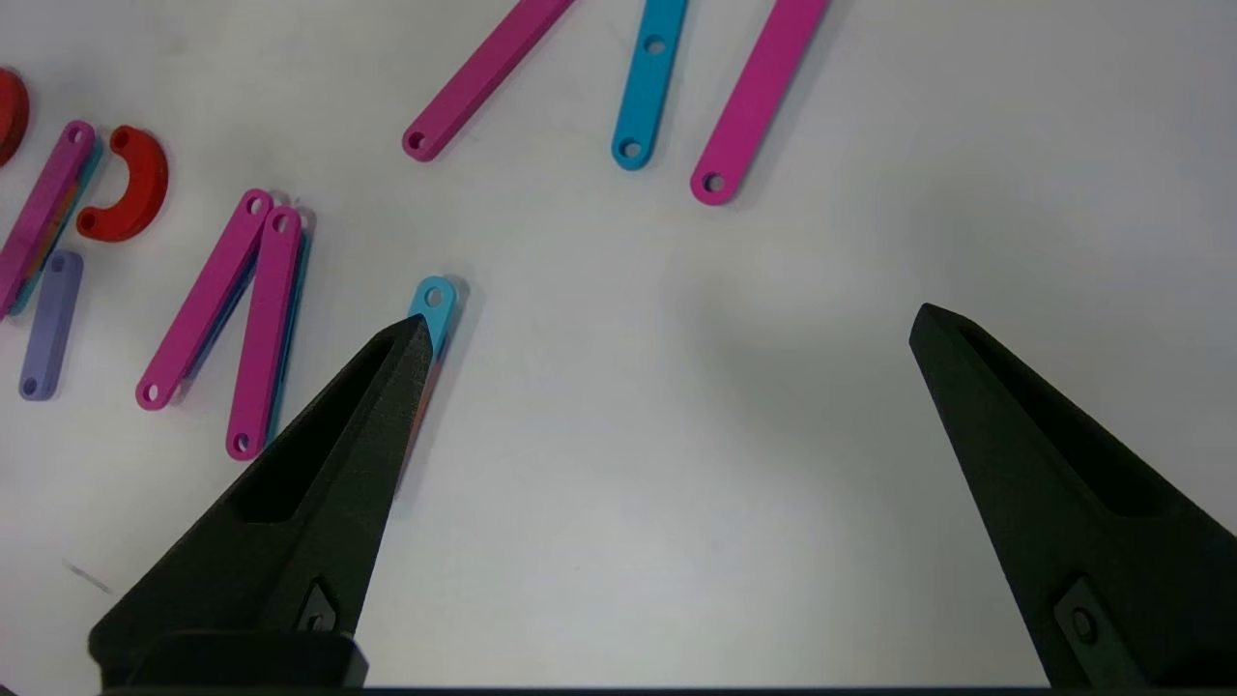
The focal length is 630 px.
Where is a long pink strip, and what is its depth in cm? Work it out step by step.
Position in the image: (281, 233)
Edge pixels: (244, 459), (286, 207)
Size in pixels = √((286 − 244)² + (459 − 207)²) = 255 px
Physical size ≈ 12.9 cm
Distance = focal length × physical size / size in pixels = 630 × 12.9 / 255 = 31.9 cm
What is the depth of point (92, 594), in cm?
33.3
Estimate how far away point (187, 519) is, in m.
0.33
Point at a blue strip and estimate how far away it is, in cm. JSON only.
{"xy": [654, 51], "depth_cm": 29.4}
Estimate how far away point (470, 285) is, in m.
0.30
